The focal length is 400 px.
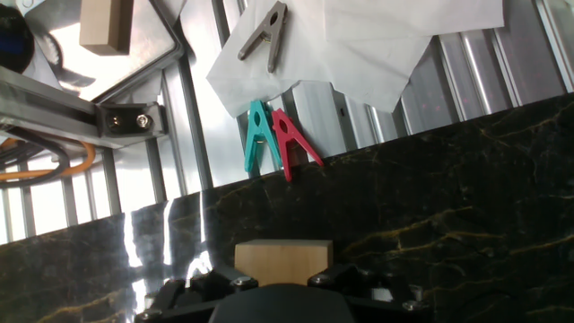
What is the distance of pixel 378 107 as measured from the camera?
0.311m

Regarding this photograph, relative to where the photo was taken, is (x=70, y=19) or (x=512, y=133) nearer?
(x=512, y=133)

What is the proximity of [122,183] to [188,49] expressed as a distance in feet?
0.409

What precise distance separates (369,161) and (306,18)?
4.88 inches

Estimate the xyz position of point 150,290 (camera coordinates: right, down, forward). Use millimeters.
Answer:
(-109, 104, 319)

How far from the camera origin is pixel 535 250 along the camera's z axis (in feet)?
0.918

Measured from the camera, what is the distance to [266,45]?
327 mm

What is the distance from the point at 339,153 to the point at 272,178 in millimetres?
55

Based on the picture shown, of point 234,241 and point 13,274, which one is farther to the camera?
point 13,274

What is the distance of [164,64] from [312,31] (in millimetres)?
125

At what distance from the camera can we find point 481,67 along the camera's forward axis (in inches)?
11.95

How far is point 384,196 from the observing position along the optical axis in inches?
11.83

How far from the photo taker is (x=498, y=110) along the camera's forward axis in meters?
0.298

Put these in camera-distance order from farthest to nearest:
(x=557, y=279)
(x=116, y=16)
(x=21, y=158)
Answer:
(x=21, y=158), (x=116, y=16), (x=557, y=279)

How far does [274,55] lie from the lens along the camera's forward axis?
0.319 metres

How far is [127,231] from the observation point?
1.079 ft

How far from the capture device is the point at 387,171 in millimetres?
303

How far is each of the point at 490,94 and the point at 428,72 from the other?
0.047 metres

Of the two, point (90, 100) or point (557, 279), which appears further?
point (90, 100)

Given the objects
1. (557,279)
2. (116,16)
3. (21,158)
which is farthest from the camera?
(21,158)

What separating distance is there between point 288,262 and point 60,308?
0.220 metres

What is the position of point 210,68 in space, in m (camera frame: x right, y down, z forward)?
(-0.066, -0.074, 0.338)

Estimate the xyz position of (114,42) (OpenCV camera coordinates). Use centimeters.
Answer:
(-14.0, -9.2, 32.5)
